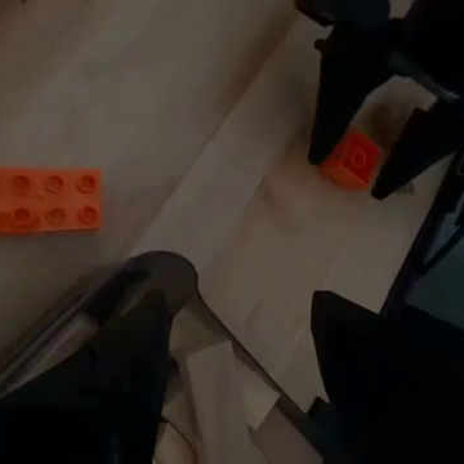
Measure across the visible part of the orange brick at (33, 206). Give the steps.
Actual size ≈ 3.2 cm
Edges: (33, 169), (33, 232)
Apparent size = 232 - 169 = 63 px
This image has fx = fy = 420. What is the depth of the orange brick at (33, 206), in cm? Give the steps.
Distance = focal length × actual size / apparent size = 420 × 3.2 / 63 = 21.3 cm
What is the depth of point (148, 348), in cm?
7.9
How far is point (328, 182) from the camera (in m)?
0.32
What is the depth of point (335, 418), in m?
0.32
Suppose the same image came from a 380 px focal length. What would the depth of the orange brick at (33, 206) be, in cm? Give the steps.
Distance = focal length × actual size / apparent size = 380 × 3.2 / 63 = 19.3 cm
